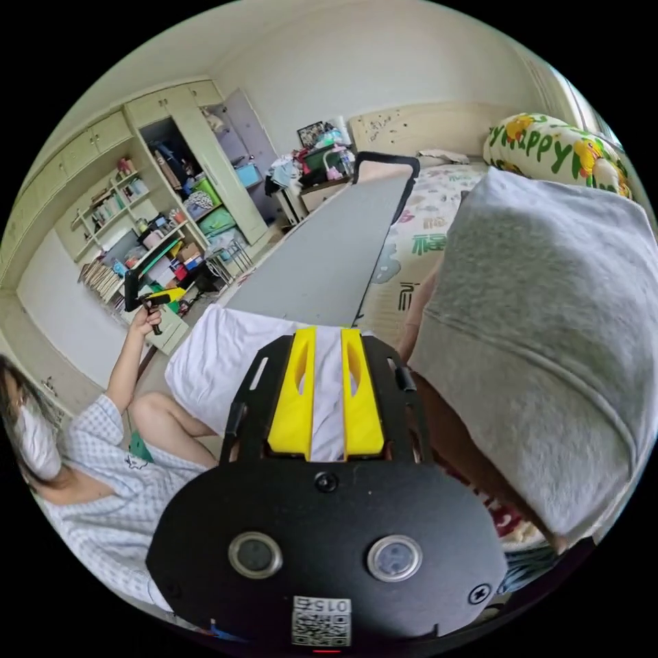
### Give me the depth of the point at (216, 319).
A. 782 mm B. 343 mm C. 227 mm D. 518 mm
D. 518 mm

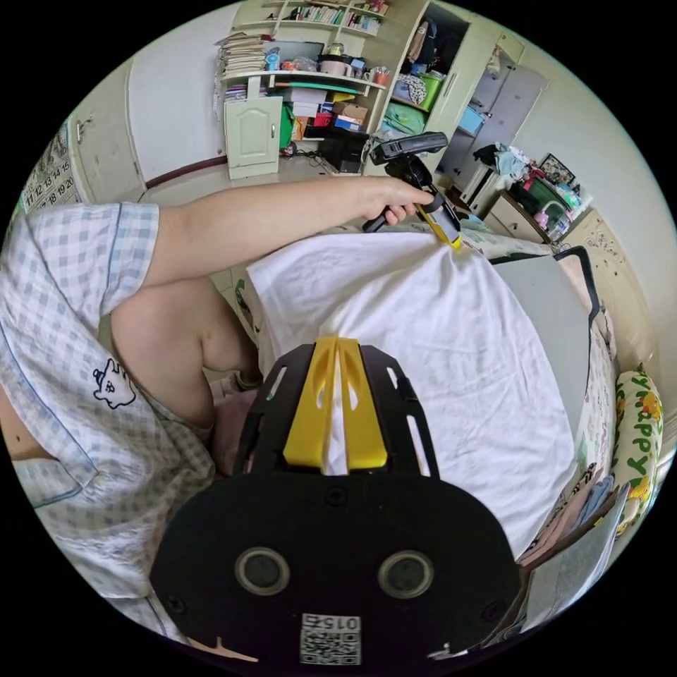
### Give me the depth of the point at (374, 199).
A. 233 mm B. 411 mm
A. 233 mm

